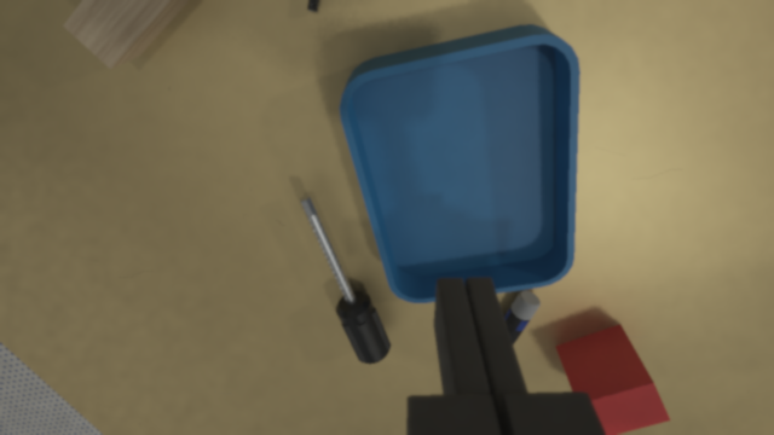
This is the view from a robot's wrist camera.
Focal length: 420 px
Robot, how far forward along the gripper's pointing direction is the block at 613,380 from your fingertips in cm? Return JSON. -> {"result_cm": 6.3}
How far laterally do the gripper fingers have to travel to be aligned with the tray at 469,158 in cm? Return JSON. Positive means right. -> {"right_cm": 2.2}
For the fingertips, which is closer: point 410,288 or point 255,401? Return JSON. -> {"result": "point 410,288"}
